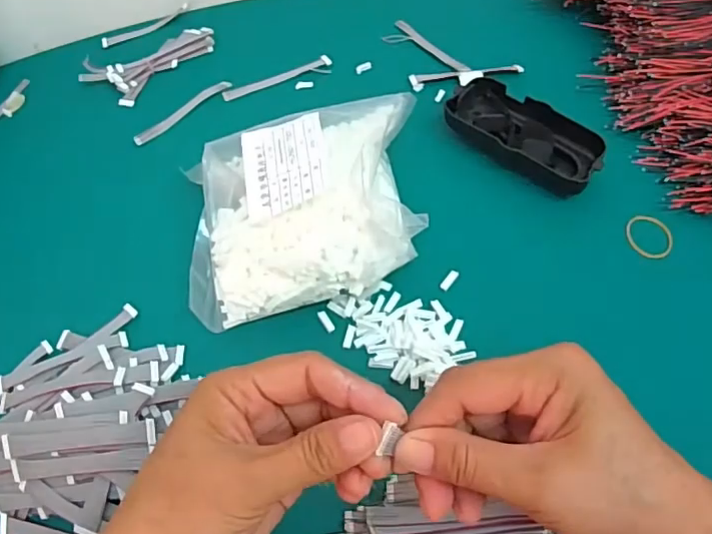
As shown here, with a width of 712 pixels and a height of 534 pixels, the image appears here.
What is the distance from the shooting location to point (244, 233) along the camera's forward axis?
1.133 feet

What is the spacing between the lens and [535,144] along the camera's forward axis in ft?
1.287

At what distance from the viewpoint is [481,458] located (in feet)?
0.688

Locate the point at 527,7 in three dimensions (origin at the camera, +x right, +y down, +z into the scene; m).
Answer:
(0.153, -0.237, 0.507)

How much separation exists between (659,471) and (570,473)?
36 mm

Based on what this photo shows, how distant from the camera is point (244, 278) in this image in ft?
1.125

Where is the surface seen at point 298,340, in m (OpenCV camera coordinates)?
(-0.033, 0.042, 0.349)

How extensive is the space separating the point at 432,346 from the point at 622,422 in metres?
0.144

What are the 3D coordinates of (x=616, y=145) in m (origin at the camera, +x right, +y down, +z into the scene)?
(0.187, -0.091, 0.412)

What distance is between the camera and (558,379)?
21.1cm

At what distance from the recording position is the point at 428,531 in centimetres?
26.7

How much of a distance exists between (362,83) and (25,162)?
278mm

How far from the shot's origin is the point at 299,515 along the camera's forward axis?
0.292m

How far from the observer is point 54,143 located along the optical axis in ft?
1.486

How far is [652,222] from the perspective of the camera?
14.82 inches

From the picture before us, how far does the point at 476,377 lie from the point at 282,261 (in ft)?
0.493

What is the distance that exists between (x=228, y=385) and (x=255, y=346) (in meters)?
0.110
